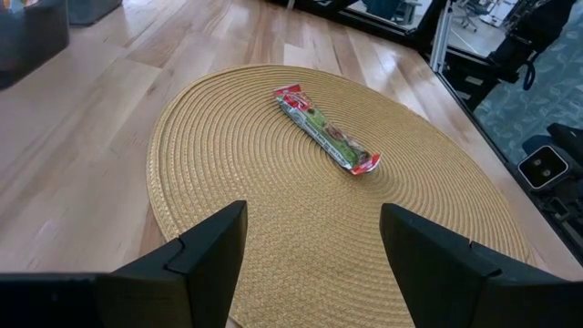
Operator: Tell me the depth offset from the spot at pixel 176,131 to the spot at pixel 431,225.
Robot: -16.4 cm
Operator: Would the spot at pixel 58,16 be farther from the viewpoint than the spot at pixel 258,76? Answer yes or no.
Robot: no
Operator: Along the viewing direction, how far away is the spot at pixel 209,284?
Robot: 7.0 cm
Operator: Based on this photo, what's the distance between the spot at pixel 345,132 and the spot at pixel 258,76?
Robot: 12.7 cm
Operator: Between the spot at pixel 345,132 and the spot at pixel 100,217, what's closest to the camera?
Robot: the spot at pixel 100,217
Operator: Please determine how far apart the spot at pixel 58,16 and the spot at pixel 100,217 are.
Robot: 21.3 cm
